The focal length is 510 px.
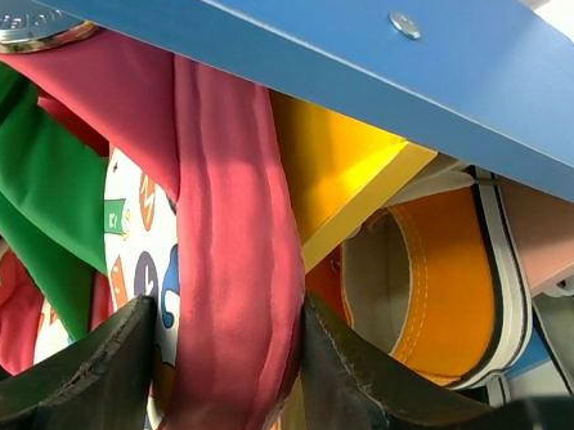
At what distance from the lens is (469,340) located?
0.201m

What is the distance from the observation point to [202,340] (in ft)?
0.337

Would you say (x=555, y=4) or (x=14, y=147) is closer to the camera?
(x=14, y=147)

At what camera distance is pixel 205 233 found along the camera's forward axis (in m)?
0.117

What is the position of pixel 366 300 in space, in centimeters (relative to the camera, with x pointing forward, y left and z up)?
(21.8, -3.3, -3.7)

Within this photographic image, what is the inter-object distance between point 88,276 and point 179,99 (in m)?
0.112

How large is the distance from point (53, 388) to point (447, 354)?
163mm

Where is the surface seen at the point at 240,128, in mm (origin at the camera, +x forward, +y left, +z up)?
(129, 12, 22)

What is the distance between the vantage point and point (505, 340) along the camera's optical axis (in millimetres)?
206

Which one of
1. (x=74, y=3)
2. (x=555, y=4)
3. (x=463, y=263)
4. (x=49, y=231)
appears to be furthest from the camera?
(x=555, y=4)

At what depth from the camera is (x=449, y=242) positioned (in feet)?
0.676

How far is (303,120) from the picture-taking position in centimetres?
16.1

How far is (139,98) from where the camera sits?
0.405ft

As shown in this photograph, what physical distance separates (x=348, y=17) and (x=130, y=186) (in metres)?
0.085

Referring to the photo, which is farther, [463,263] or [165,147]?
[463,263]

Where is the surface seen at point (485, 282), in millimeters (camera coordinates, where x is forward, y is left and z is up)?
(205, -78, -27)

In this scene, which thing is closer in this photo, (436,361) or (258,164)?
(258,164)

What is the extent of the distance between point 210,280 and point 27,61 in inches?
2.66

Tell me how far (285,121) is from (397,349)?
0.095 m

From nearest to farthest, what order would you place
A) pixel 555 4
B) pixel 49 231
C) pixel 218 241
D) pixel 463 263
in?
pixel 218 241, pixel 49 231, pixel 463 263, pixel 555 4

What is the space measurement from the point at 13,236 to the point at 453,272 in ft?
0.572

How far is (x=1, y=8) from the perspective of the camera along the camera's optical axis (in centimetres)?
12.4

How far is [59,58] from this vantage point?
0.119m
